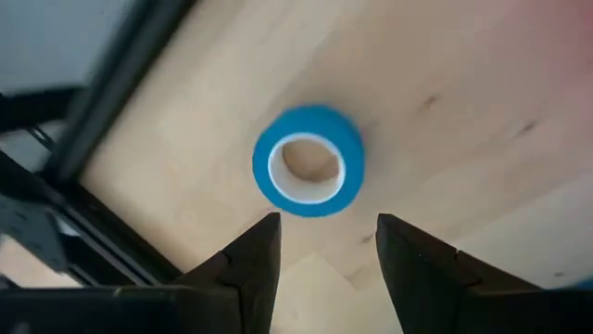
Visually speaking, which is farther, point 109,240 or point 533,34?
point 109,240

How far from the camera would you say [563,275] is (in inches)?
7.36

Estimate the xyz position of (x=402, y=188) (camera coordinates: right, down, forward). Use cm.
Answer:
(6.4, 1.1, 18.4)

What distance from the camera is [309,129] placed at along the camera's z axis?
15.3cm

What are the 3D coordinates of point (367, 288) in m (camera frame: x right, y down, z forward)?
(0.051, 0.088, 0.224)

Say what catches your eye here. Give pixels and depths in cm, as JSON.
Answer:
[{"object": "roll", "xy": [309, 160], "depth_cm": 18.7}]

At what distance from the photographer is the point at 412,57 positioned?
0.493 feet

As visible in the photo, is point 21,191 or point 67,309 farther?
point 21,191

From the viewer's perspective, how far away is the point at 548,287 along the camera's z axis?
193 millimetres

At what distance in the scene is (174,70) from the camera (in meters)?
0.177

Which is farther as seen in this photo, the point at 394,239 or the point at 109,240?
the point at 109,240

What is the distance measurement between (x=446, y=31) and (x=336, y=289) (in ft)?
0.607

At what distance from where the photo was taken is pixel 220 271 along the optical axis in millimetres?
64

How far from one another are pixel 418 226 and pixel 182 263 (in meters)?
0.191

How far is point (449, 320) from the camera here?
6.3 cm

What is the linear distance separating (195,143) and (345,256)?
5.12 inches

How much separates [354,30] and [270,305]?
0.131 meters

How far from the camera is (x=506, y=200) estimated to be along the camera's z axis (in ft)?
0.570
